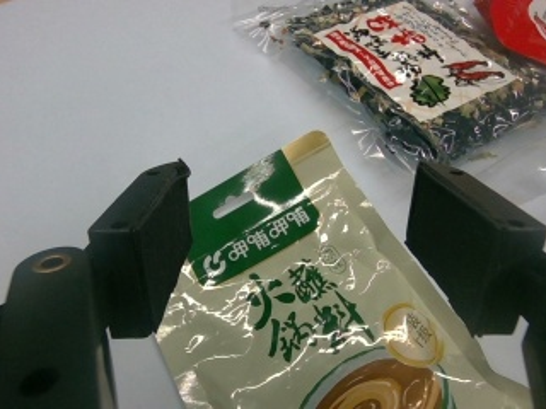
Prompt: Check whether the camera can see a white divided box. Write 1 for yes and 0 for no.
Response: 0

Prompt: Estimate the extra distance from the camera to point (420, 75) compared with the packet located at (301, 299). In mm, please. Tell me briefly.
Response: 80 millimetres, approximately.

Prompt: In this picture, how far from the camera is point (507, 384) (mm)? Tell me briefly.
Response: Roughly 164 millimetres.

